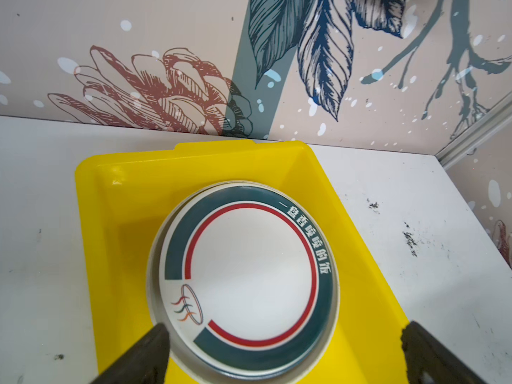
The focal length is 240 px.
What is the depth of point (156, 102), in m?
0.345
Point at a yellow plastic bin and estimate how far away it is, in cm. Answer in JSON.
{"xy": [131, 188], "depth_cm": 23.3}
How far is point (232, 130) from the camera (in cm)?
42.3
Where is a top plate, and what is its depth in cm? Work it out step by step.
Position in the image: (247, 263)
Opposite edges: (160, 258), (331, 301)
Span in pixels = sqrt((331 - 160)^2 + (301 - 258)^2) = 176 px
Actual span: about 17.8 cm
Distance from the camera = focal length * actual span / span in pixels = 240 * 17.8 / 176 = 24.3 cm
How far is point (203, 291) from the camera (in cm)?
22.1
